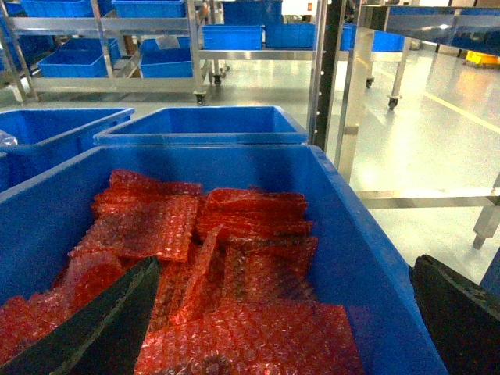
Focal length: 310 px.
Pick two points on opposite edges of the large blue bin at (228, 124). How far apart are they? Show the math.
True size ≈ 34.6 cm
Edge pixels: (116, 126), (298, 124)
Size in the image = √((298 - 116)² + (126 - 124)²) = 182 px
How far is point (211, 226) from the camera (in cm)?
38.8
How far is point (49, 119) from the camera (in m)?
0.906
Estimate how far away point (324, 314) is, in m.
0.267
